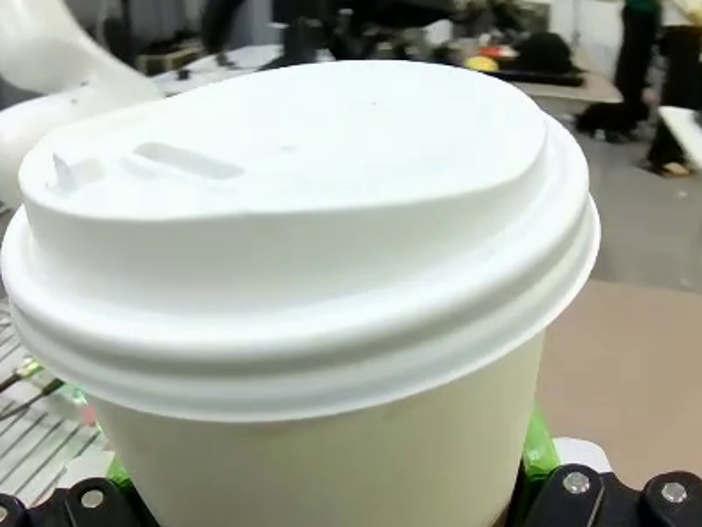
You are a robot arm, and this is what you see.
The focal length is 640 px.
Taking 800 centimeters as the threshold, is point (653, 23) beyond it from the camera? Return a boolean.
false
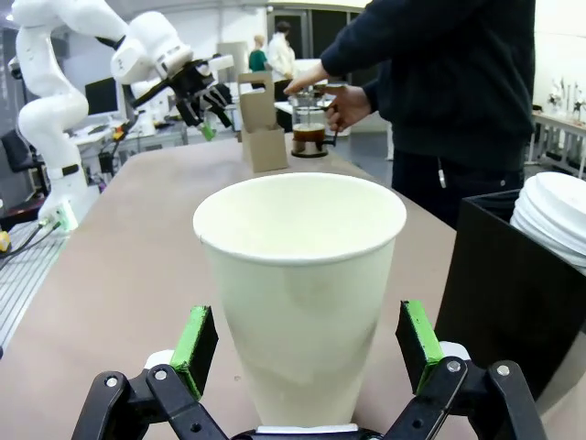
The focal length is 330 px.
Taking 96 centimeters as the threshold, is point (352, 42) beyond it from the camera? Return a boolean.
false
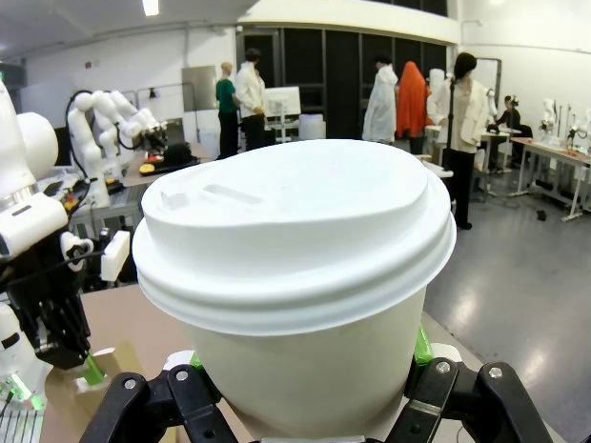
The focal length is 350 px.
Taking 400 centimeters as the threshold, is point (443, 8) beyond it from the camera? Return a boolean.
true
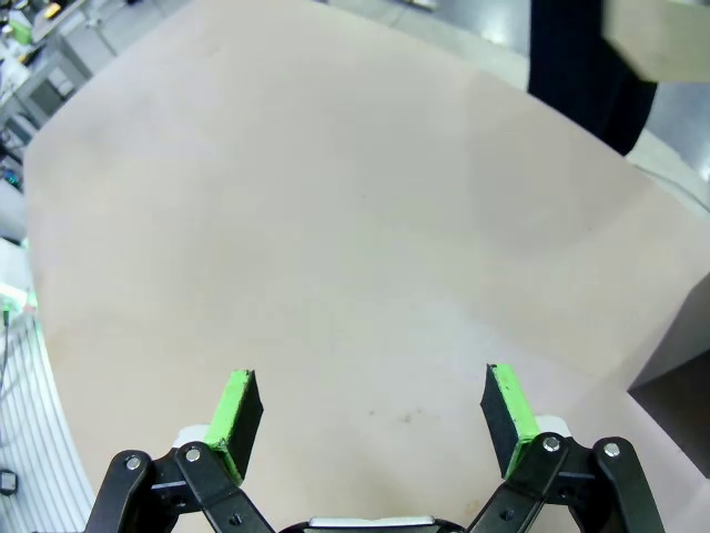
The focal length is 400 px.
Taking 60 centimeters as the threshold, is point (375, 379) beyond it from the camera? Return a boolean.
false
